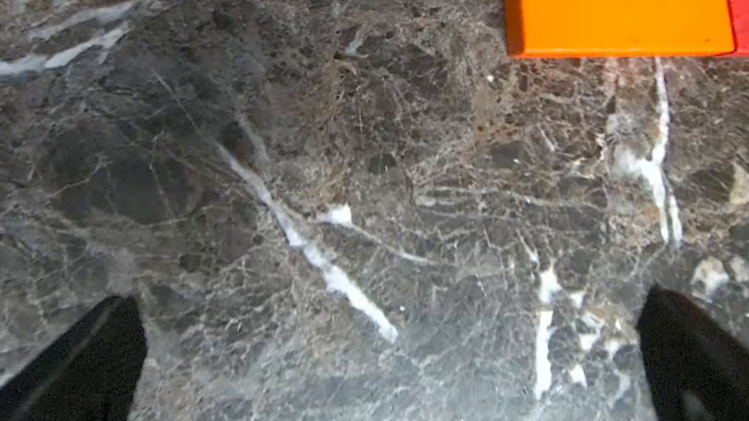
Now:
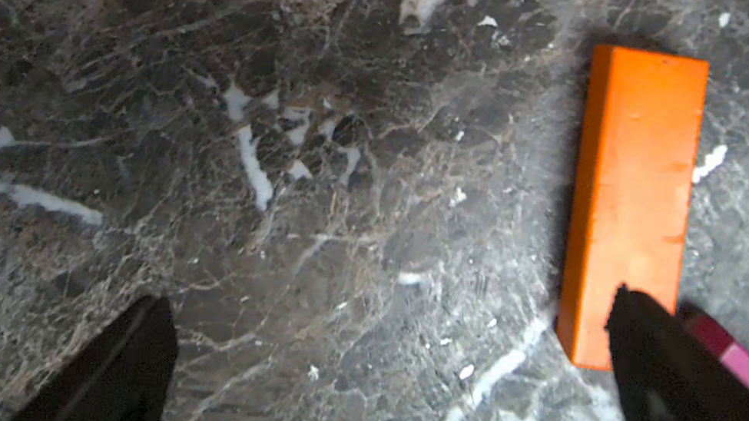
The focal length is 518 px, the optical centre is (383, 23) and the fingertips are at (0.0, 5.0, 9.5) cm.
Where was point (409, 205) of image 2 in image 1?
out of view
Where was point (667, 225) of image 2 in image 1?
out of view
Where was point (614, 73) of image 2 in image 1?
out of view
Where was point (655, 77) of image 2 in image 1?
out of view
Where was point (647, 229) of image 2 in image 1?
out of view
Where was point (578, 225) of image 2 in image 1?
out of view
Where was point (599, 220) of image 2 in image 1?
out of view
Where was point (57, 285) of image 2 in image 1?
[327, 386]
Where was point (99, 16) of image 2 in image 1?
[467, 152]
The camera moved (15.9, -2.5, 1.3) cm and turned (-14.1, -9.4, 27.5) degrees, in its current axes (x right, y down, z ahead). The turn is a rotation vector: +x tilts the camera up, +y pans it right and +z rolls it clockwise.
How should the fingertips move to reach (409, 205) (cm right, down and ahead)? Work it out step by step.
Match in image 1: out of view, so can't triangulate
Depth: about 16.8 cm
Right of the camera: about 0.8 cm
Down from the camera: about 5.6 cm
Offset = (right, down, depth) - fingertips = (0.8, 5.6, 16.8) - (0.0, 5.0, 9.5) = (0.8, 0.6, 7.3) cm
Between the fingers? no
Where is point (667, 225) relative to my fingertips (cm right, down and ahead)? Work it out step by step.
Match in image 1: out of view, so can't triangulate
Depth: about 15.3 cm
Right of the camera: about 8.4 cm
Down from the camera: about 5.6 cm
Offset = (right, down, depth) - fingertips = (8.4, 5.6, 15.3) - (0.0, 5.0, 9.5) = (8.4, 0.6, 5.8) cm
Between the fingers? no
